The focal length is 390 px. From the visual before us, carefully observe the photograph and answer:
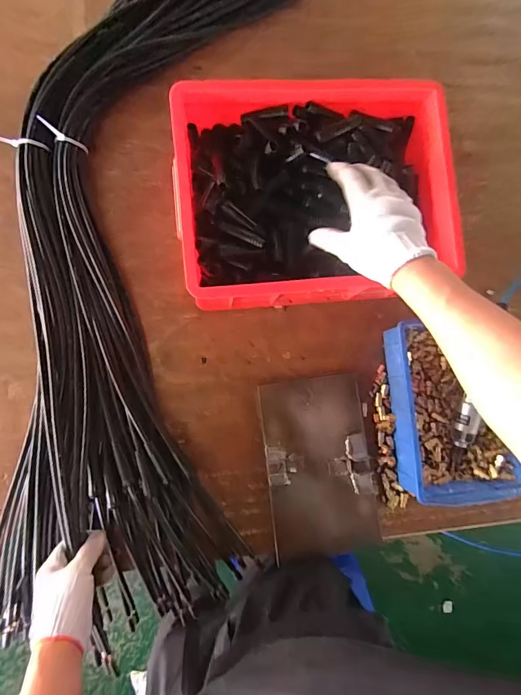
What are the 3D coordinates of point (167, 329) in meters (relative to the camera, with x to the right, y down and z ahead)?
(-0.156, -0.030, 0.658)

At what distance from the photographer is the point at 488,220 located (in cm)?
75.0

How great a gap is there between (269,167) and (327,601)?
0.647 m

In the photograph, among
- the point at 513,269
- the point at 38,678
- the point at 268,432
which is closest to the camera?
the point at 38,678

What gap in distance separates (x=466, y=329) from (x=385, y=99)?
18.02 inches

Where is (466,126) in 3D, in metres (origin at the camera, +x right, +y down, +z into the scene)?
(0.404, -0.433, 0.767)

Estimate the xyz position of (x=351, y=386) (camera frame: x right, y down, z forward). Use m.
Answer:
(0.155, 0.067, 0.669)

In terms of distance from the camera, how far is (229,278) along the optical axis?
55.4 centimetres

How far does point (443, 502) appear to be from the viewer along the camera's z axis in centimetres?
61.6

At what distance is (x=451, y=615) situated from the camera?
148.1 cm

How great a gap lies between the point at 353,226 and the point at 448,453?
0.432 m

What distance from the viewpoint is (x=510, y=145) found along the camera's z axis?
2.466 feet

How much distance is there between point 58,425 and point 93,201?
0.359 m

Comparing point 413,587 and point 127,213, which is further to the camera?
point 413,587

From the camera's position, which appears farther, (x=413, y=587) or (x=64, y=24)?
(x=413, y=587)

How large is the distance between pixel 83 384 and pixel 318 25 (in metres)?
0.788

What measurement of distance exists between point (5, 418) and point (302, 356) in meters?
0.495

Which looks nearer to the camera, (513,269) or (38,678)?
(38,678)

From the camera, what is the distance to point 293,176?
599 mm

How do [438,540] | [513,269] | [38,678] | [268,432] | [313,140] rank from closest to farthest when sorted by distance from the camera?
[38,678]
[313,140]
[268,432]
[513,269]
[438,540]

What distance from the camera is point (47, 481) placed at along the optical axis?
589mm

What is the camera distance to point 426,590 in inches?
58.44

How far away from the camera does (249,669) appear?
0.393 meters
